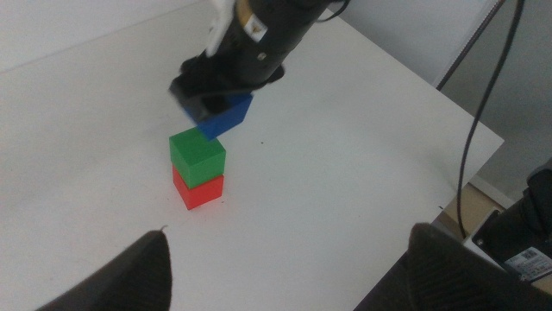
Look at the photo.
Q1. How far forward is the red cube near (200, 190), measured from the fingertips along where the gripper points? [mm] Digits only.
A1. 348

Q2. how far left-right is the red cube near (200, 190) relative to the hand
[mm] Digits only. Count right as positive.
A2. -100

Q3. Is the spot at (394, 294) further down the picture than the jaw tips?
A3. yes

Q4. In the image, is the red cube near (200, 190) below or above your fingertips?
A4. above

